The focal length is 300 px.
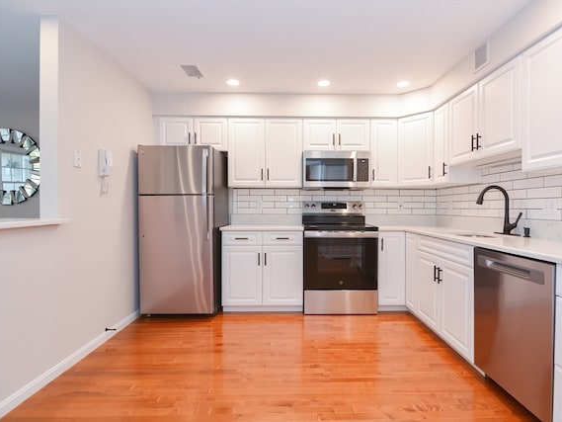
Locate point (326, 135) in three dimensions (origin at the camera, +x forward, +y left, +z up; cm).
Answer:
(348, -53, 87)

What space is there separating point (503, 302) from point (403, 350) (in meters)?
0.93

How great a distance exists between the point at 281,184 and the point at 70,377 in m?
2.45

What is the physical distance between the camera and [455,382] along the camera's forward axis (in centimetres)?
189

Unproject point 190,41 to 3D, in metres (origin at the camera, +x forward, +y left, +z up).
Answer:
(2.40, 0.70, 1.33)

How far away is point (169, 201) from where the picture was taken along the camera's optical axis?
10.00 ft

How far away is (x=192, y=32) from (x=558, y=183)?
2833 millimetres

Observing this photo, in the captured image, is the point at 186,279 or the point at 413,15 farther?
the point at 186,279

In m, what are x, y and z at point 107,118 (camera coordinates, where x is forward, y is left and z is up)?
(2.69, 1.50, 0.80)

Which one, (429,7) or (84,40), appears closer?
(429,7)

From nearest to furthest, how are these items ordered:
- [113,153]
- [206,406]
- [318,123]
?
[206,406], [113,153], [318,123]

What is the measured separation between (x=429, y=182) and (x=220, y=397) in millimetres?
2778

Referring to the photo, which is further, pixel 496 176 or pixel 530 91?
pixel 496 176

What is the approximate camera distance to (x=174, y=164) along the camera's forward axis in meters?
3.03

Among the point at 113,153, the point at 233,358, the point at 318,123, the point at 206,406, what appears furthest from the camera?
the point at 318,123

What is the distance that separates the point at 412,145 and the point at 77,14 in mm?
3179

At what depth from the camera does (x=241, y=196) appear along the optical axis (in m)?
3.77

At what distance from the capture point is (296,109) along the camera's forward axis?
3.46 m

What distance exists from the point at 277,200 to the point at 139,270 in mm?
1681

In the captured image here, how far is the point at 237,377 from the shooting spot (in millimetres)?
2025

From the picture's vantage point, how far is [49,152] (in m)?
2.12

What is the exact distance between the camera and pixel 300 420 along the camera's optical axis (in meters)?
1.60

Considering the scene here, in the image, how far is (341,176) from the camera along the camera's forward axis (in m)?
3.37
